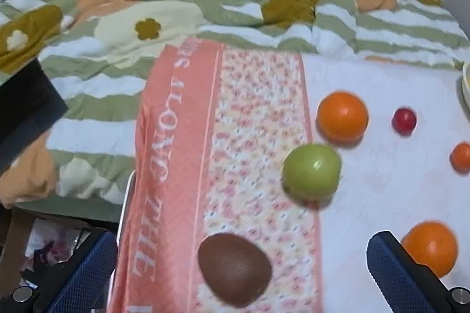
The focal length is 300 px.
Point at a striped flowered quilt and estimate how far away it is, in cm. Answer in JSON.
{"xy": [97, 7], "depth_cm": 70.8}
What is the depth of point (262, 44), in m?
0.688
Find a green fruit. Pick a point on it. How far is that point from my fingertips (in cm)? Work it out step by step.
Where the fingertips would meet: pixel (243, 224), depth ≈ 13.1 cm
Green fruit: pixel (311, 166), depth ≈ 25.3 cm
Forward = object depth − fingertip depth = 25.3 − 13.1 = 12.2 cm
Right of the fingertips ≈ 5.9 cm
Down from the fingertips ≈ -1.8 cm
Straight-line distance = √(forward² + right² + down²) = √(12.2² + 5.9² + (-1.8)²) = 13.7 cm
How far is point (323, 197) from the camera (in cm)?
26.0
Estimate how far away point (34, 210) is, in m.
0.635
